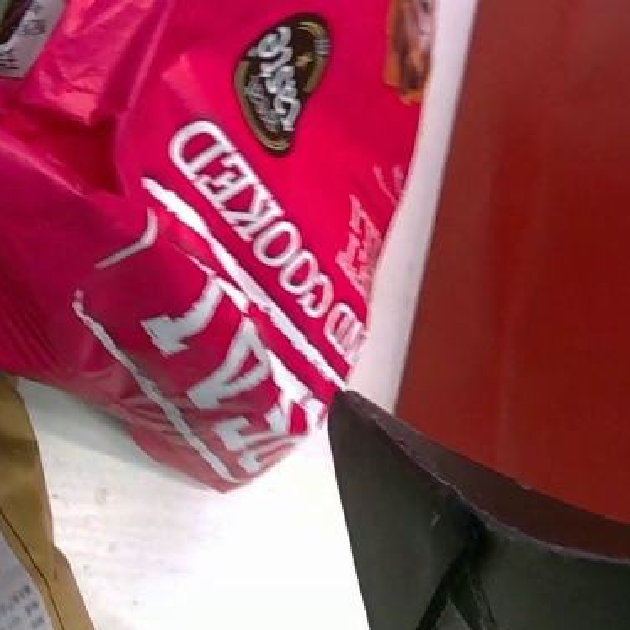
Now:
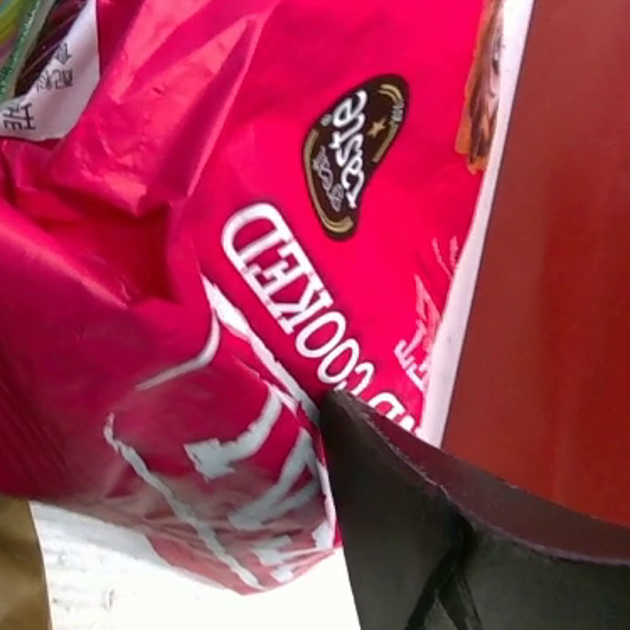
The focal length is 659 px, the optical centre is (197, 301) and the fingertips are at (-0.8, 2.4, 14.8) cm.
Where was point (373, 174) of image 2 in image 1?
[307, 102]
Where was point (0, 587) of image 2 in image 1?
out of view
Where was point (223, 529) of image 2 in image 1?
[186, 409]
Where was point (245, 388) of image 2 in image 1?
[185, 270]
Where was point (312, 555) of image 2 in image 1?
[271, 441]
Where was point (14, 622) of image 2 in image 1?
[14, 501]
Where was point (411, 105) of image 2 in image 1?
[336, 40]
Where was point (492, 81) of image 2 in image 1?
[422, 20]
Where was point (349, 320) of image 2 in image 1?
[300, 231]
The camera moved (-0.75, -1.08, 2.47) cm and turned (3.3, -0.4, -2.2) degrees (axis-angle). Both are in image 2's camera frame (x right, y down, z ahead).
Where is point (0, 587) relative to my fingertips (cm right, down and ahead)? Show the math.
Match in image 1: out of view, so can't triangulate
Depth by eye ≈ 14.6 cm
Right of the camera = (x − centre x) × depth ÷ focal length = (0 − 197) × 14.6 ÷ 659 = -4.4 cm
Down from the camera = (y − centre y) × depth ÷ focal length = (587 − 301) × 14.6 ÷ 659 = 6.3 cm
Offset = (right, down, depth) − fingertips = (-4.4, 6.3, 14.6) − (-0.8, 2.4, 14.8) = (-3.6, 3.9, -0.2) cm
Between the fingers? no
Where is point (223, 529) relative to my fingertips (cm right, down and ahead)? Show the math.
Match in image 1: (186, 409)
Lens distortion: small
With the camera's turn undone = (186, 409) rotated by (-3.3, 0.4, 2.2) degrees = (186, 448)
Parallax in y = 448 − 529 = -81 px
Pixels from centre = 448 − 301 = 147 px
Depth = (focal length × move down − pixels from centre × move ahead) ÷ parallax = (659 × (-1.08) − 147 × 2.47) ÷ (-81) = (-711.72 − 363.09) ÷ (-81) = -1074.81 ÷ (-81) = 13.3 cm
Right of the camera = (x − centre x) × depth ÷ focal length = (223 − 197) × 13.3 ÷ 659 = 0.5 cm
Down from the camera = (y − centre y) × depth ÷ focal length = (529 − 301) × 13.3 ÷ 659 = 4.6 cm
Offset = (right, down, depth) − fingertips = (0.5, 4.6, 13.3) − (-0.8, 2.4, 14.8) = (1.3, 2.2, -1.5) cm
Between the fingers? maybe
